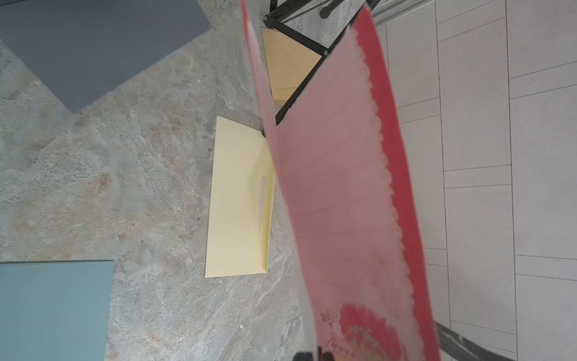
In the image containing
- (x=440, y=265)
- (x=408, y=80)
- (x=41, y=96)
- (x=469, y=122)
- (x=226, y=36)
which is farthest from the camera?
(x=408, y=80)

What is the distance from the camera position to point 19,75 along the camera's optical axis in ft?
0.979

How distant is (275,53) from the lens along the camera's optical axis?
1.696 feet

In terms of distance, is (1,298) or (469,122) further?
(469,122)

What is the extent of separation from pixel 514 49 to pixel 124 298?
0.750 metres

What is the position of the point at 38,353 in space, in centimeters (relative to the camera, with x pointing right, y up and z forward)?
(-23.7, -15.6, 28.6)

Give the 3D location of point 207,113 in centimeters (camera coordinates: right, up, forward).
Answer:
(-11.2, 8.7, 42.5)

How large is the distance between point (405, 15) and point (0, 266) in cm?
80.6

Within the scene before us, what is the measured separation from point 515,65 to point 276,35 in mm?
463

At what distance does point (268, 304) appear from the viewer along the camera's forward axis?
474mm

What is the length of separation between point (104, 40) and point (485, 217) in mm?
698

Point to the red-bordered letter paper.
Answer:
(339, 198)

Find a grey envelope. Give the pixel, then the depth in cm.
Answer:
[95,28], 34.2 cm

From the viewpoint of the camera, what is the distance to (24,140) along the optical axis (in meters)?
0.296

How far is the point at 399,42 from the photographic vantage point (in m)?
0.696

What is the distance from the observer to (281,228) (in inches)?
19.85

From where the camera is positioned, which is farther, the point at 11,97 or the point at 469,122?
the point at 469,122

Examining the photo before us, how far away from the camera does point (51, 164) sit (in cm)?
30.7

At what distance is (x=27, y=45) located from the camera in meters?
0.304
